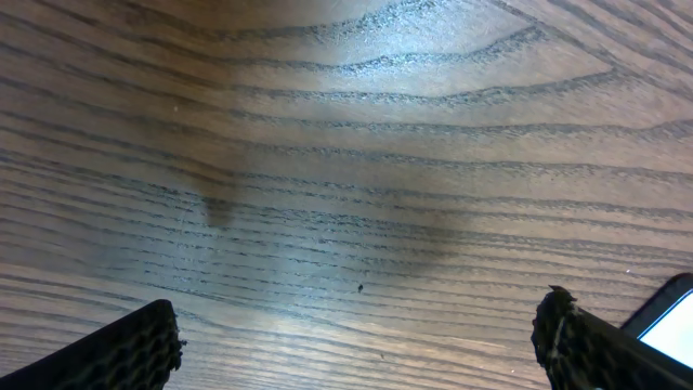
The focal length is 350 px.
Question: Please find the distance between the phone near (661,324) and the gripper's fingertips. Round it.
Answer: ~16 centimetres

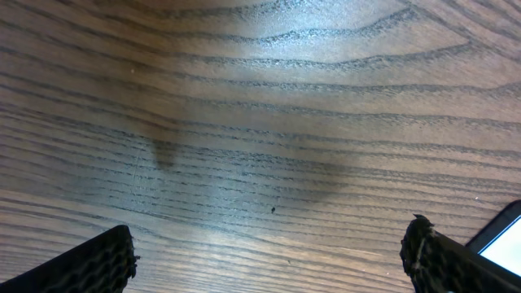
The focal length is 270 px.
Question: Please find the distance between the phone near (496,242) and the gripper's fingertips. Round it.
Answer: ~16 centimetres

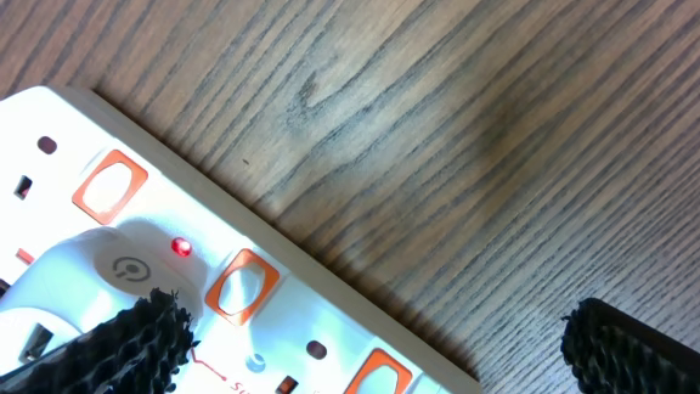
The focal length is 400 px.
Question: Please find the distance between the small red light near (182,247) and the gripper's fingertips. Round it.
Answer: ~7 centimetres

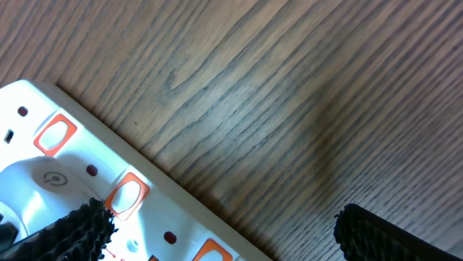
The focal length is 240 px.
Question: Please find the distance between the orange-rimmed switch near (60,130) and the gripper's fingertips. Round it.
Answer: ~11 centimetres

